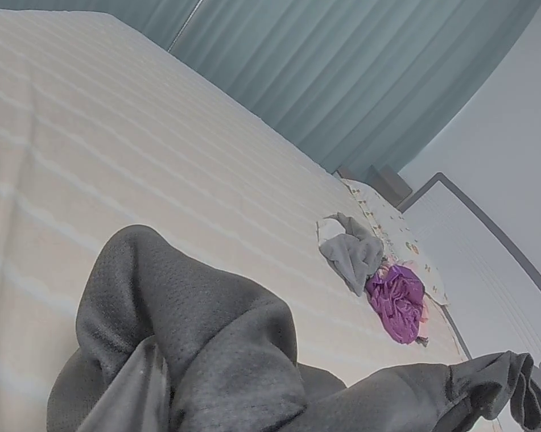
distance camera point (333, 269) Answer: I'd estimate 0.702 m.
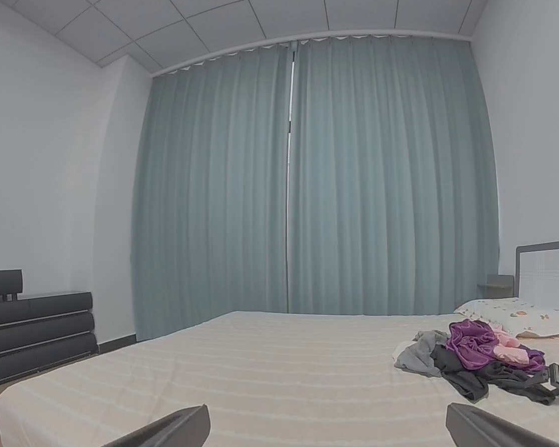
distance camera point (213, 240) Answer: I'd estimate 2.257 m.
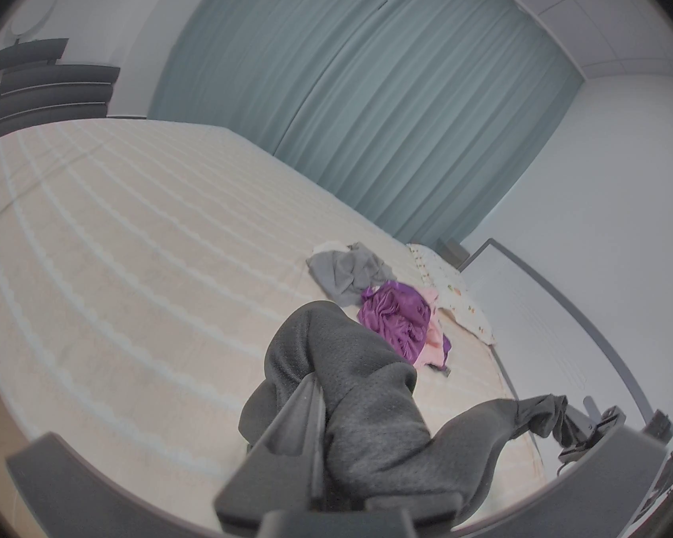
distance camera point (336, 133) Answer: I'd estimate 1.362 m.
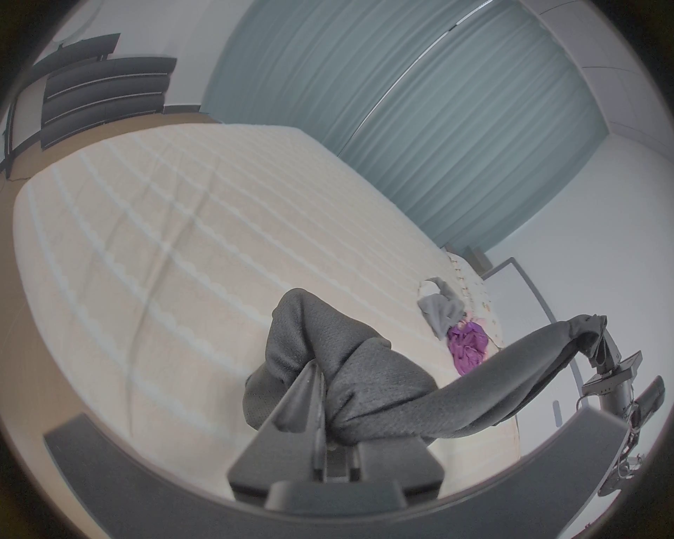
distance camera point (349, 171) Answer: I'd estimate 1.068 m.
